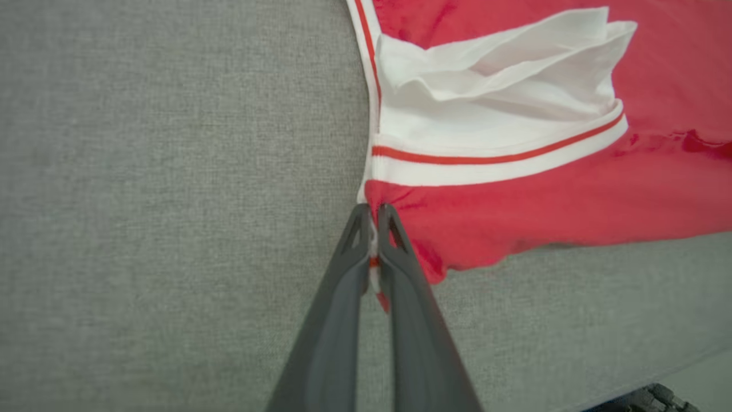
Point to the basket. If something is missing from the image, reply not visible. not visible
Depth reading at the spot at pixel (307,15)? 150mm.
How far away does the spot at pixel (294,193) sit from the point where this was shot? 125mm.
Give the pixel coordinates of the garment. If something is missing from the image, reply not visible. (514,194)
